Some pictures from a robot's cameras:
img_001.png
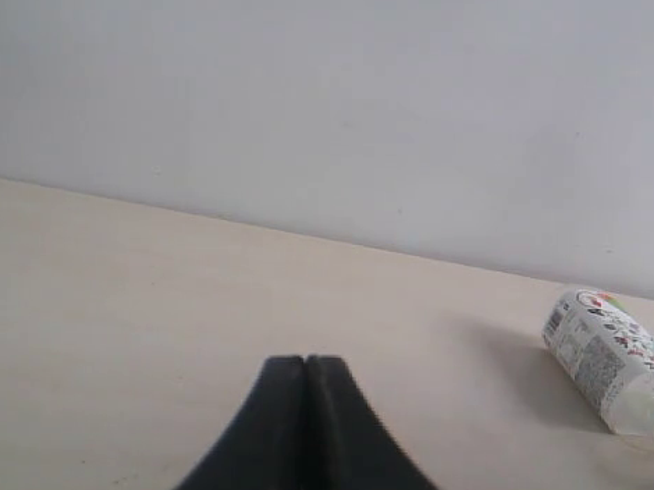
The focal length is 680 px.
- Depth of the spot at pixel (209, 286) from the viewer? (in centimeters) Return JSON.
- {"result_cm": 56.8}
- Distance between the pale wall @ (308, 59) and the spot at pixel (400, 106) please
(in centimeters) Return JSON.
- {"result_cm": 10.2}
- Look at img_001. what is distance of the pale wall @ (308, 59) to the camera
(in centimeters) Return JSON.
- {"result_cm": 63.6}
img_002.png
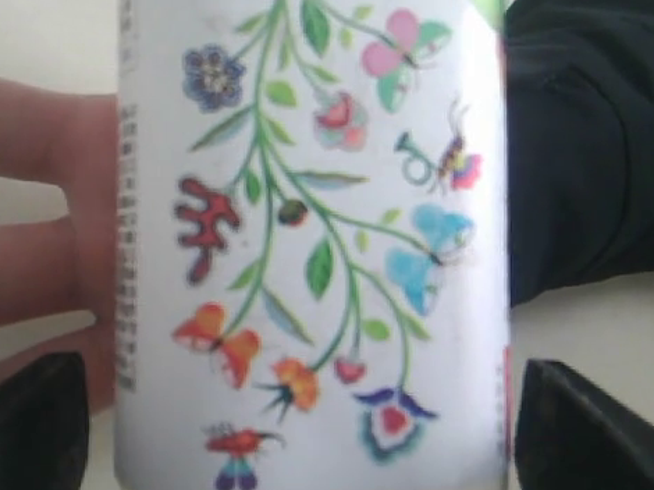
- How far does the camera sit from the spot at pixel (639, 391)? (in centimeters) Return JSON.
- {"result_cm": 32.2}
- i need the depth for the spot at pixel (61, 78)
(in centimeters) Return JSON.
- {"result_cm": 21.0}
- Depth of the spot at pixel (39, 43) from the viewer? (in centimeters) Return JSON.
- {"result_cm": 20.8}
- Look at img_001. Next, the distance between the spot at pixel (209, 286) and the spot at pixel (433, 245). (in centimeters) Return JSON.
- {"result_cm": 28.3}
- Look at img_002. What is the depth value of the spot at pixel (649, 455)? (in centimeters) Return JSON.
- {"result_cm": 8.7}
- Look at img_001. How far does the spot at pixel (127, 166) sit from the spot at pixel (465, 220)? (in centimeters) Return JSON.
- {"result_cm": 35.6}
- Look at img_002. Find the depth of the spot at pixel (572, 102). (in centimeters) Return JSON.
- {"result_cm": 21.7}
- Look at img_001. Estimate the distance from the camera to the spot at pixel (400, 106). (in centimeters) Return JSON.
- {"result_cm": 66.7}
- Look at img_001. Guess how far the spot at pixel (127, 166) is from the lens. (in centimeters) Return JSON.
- {"result_cm": 67.2}
